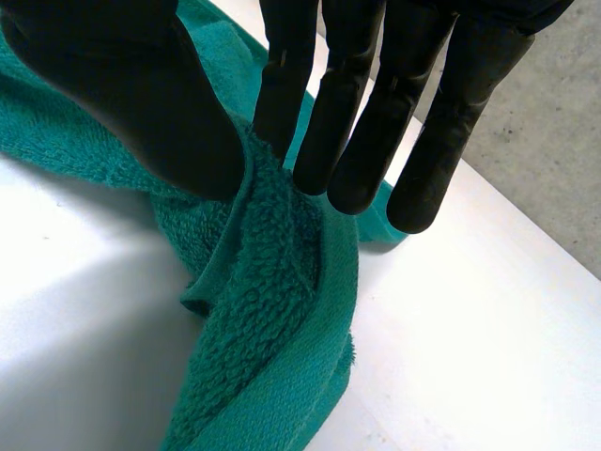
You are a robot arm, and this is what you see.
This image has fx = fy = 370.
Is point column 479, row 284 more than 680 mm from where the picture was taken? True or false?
False.
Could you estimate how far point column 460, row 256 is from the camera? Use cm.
Seen from the camera, point column 460, row 256 lies at a depth of 35.0 cm.
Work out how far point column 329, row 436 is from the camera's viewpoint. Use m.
In this image, the depth of point column 329, row 436 is roughly 0.169 m.
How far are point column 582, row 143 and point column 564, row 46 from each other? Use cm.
In the real scene, point column 582, row 143 and point column 564, row 46 are separated by 13.8 cm, point to point.
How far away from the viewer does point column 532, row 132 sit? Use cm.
The camera is separated from point column 532, row 132 by 55.9 cm.
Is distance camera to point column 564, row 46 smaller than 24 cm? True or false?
False.
